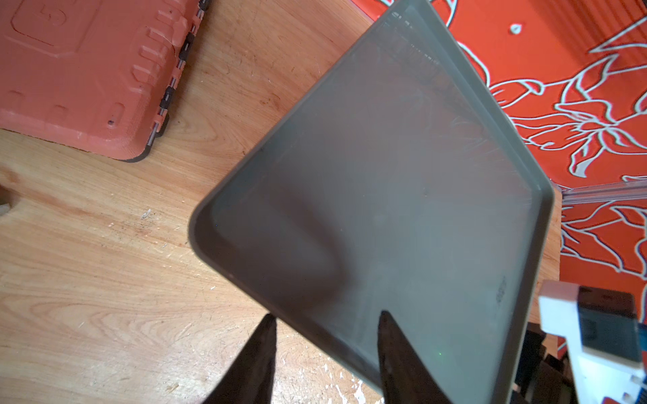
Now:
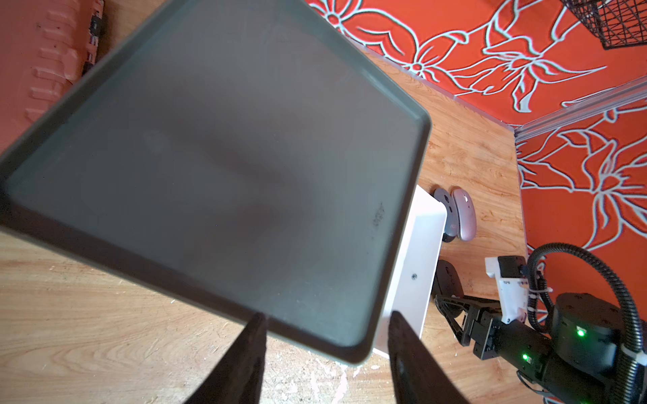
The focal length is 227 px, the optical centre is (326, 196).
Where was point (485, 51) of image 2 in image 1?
[557, 106]
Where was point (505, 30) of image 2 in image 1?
[586, 91]
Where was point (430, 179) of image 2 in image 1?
hidden
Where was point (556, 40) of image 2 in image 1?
[638, 113]
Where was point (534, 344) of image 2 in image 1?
moved
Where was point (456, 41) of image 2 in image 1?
[529, 90]
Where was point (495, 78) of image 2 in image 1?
[559, 135]
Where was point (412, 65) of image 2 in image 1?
hidden
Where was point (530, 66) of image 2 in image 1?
[600, 131]
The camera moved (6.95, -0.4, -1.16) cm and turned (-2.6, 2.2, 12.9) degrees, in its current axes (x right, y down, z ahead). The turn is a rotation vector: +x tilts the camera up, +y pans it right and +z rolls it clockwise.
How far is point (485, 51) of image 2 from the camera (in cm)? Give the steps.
Match in image 1: (557, 106)
Lens distortion: small, but non-square pixels can throw off triangulation
Depth ~ 50.1 cm
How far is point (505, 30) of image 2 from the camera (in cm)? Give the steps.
Match in image 1: (586, 91)
Lens distortion: small, but non-square pixels can throw off triangulation
Depth ~ 45.6 cm
